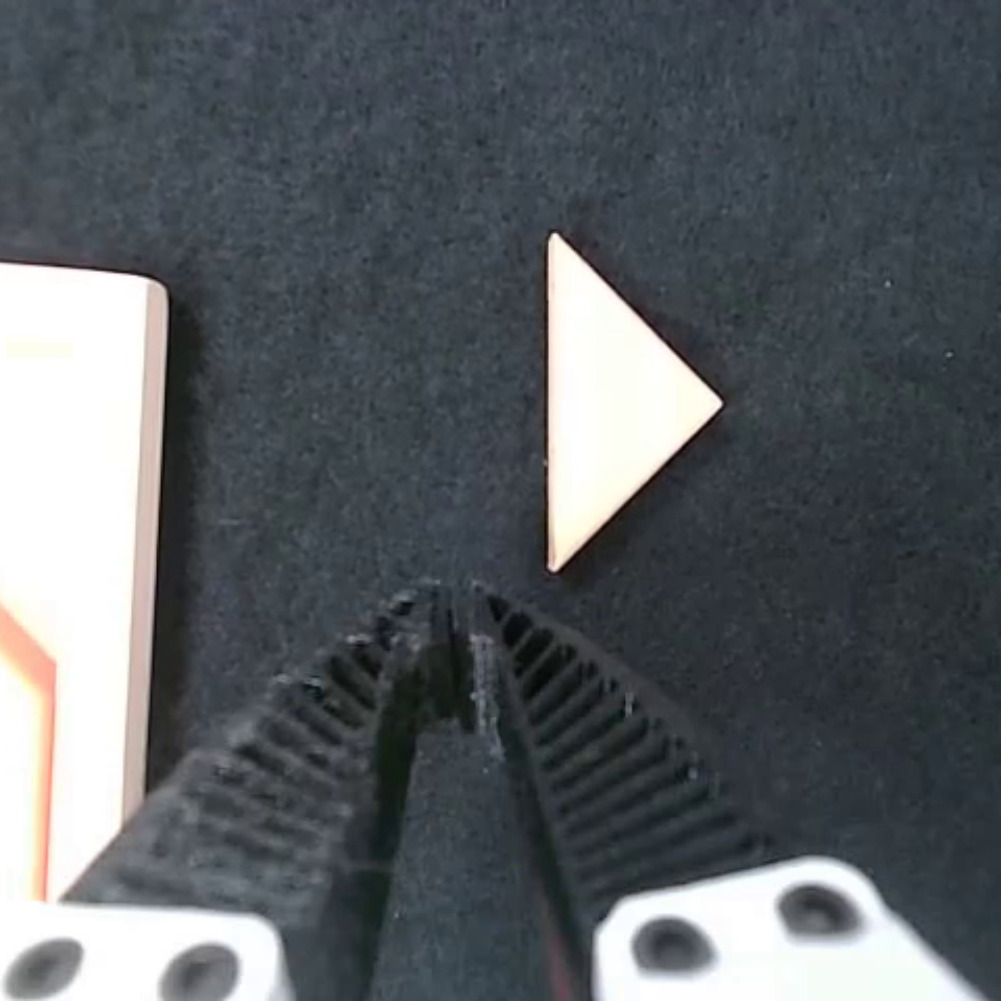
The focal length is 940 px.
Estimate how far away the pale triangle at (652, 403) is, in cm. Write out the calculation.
True span ~ 2.6 cm
Edges: (547, 403), (722, 403)
Apparent span = 722 - 547 = 175 px
Depth = focal length * true span / apparent span = 940 * 2.6 / 175 = 14.0 cm
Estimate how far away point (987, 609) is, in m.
0.15
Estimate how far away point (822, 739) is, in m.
0.15
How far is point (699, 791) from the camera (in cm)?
9.4
